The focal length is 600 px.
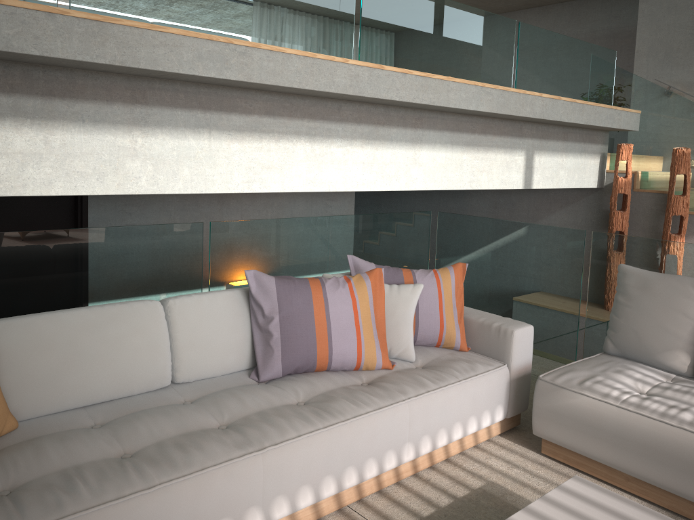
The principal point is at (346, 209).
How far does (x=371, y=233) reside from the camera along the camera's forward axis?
15.5 feet

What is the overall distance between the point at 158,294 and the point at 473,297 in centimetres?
252

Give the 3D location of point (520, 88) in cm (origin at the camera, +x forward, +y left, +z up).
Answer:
(483, -140, 98)

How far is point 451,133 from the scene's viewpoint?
4.45m

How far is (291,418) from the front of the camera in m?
2.31

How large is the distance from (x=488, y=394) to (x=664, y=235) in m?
3.45

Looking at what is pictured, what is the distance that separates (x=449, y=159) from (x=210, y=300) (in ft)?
7.61

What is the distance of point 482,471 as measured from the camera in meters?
2.77

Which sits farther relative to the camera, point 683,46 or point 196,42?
point 683,46

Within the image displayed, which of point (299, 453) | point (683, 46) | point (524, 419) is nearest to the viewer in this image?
point (299, 453)

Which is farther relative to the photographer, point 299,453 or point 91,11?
point 91,11

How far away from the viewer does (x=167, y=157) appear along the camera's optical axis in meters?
3.02

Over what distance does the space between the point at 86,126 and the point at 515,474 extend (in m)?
2.54

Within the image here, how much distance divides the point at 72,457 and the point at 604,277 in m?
3.39

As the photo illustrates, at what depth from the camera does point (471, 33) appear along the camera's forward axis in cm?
436

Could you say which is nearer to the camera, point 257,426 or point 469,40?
point 257,426

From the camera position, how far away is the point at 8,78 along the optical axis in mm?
2530

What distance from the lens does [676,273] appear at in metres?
3.71

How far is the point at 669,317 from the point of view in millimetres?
3066

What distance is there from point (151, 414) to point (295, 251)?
2035 mm

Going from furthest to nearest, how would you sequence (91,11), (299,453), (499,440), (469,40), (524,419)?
(469,40) > (524,419) > (499,440) > (91,11) > (299,453)

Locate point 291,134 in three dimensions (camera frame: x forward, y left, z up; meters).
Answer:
(3.50, 0.33, 0.44)

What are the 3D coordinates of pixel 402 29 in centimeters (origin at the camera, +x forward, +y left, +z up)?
(390, -36, 118)
